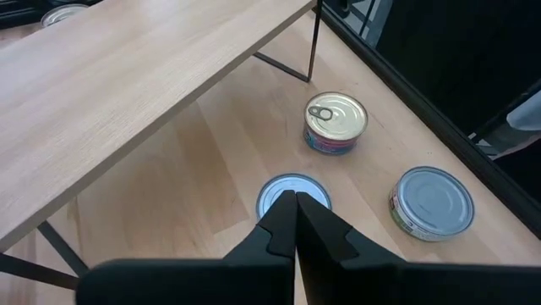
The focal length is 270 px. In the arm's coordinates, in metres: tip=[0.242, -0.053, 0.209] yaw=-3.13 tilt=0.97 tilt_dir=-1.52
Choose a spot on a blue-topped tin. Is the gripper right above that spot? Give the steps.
Blue-topped tin: pixel (292, 180)
Spot straight below the gripper: (291, 289)
Error right in the picture ≈ 0.004 m
Error up in the picture ≈ 0.112 m
Picture right, in the arm's axes = (cos(yaw), sin(yaw)) = (cos(-3.13), sin(-3.13)) = (-1.000, -0.012)
Picture up, in the arm's axes = (-sin(yaw), cos(yaw)) = (0.012, -1.000)
Move = error right · picture right + error up · picture up = 0.004 · (-1.000, -0.012) + 0.112 · (0.012, -1.000) = (-0.003, -0.112) m
New position = tip + move = (0.242, -0.053) + (-0.003, -0.112) = (0.239, -0.165) m
Length of the move = √((-0.003)² + (-0.112)²) = 0.112 m
Lined up (within 0.02 m)? 0.112 ≥ 0.02, so no
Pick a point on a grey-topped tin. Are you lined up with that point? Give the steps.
Grey-topped tin: pixel (433, 202)
Spot straight below the gripper: (291, 289)
Error right in the picture ≈ 0.162 m
Error up in the picture ≈ 0.084 m
Picture right, in the arm's axes = (cos(yaw), sin(yaw)) = (cos(-3.13), sin(-3.13)) = (-1.000, -0.012)
Picture up, in the arm's axes = (-sin(yaw), cos(yaw)) = (0.012, -1.000)
Move = error right · picture right + error up · picture up = 0.162 · (-1.000, -0.012) + 0.084 · (0.012, -1.000) = (-0.161, -0.086) m
New position = tip + move = (0.242, -0.053) + (-0.161, -0.086) = (0.081, -0.139) m
Length of the move = √((-0.161)² + (-0.086)²) = 0.183 m
Lined up (within 0.02 m)? 0.183 ≥ 0.02, so no
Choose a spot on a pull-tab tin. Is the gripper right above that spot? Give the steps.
Pull-tab tin: pixel (336, 121)
Spot straight below the gripper: (291, 289)
Error right in the picture ≈ 0.065 m
Error up in the picture ≈ 0.193 m
Picture right, in the arm's axes = (cos(yaw), sin(yaw)) = (cos(-3.13), sin(-3.13)) = (-1.000, -0.012)
Picture up, in the arm's axes = (-sin(yaw), cos(yaw)) = (0.012, -1.000)
Move = error right · picture right + error up · picture up = 0.065 · (-1.000, -0.012) + 0.193 · (0.012, -1.000) = (-0.063, -0.194) m
New position = tip + move = (0.242, -0.053) + (-0.063, -0.194) = (0.179, -0.247) m
Length of the move = √((-0.063)² + (-0.194)²) = 0.204 m
Lined up (within 0.02 m)? 0.204 ≥ 0.02, so no
